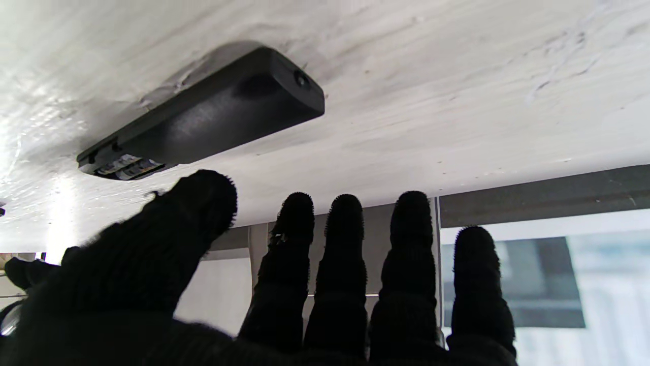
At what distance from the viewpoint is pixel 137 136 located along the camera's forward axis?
124mm

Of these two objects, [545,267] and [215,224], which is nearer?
[215,224]

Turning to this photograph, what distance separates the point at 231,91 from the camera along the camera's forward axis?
0.319 ft

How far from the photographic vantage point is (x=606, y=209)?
368mm

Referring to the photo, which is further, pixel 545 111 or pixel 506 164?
pixel 506 164

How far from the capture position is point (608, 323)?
357 millimetres

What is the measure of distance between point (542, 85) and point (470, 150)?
9.5 cm

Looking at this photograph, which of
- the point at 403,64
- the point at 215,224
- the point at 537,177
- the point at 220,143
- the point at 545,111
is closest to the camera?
the point at 215,224

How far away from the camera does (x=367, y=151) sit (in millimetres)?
203

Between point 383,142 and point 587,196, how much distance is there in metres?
0.380

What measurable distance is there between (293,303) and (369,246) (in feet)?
1.313

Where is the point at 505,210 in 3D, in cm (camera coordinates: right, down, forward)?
(28.2, 3.5, 42.4)

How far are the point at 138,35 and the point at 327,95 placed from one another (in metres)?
0.072

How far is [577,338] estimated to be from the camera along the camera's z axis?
372 mm

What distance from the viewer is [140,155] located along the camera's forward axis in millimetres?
142

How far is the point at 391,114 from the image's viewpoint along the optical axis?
0.485 ft

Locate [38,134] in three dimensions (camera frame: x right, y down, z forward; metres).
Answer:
(-0.139, -0.026, 0.133)

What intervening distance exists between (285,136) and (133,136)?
75 millimetres

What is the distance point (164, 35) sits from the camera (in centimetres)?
8.3

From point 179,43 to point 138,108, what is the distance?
1.91 inches

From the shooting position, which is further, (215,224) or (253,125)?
(253,125)

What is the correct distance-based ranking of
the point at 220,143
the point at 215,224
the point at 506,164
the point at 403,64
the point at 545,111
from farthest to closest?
the point at 506,164 → the point at 545,111 → the point at 220,143 → the point at 403,64 → the point at 215,224

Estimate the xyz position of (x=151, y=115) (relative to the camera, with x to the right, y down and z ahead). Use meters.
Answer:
(-0.073, -0.031, 0.118)
